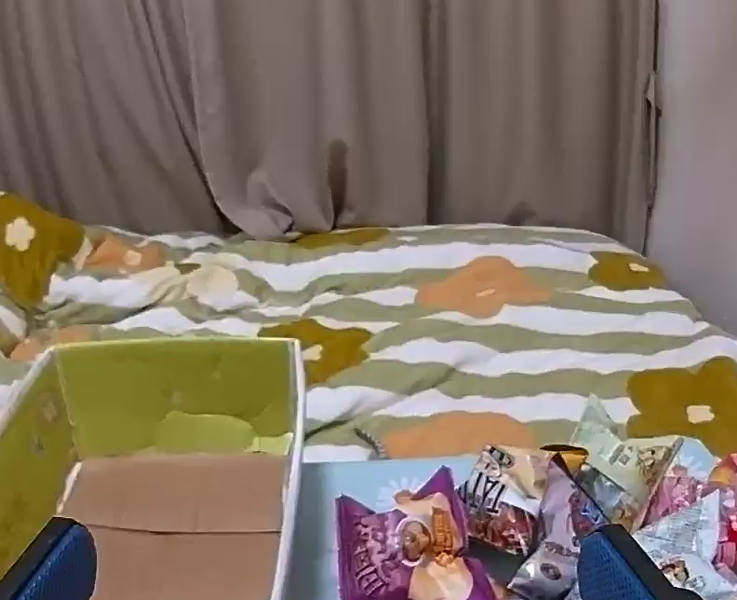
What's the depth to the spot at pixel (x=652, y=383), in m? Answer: 0.787 m.
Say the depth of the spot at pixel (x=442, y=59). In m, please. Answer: 1.260 m.
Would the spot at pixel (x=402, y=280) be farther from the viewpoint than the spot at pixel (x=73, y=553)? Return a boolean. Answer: True
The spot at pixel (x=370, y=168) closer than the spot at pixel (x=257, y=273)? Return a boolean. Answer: False
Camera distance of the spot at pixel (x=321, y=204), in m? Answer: 1.345 m.
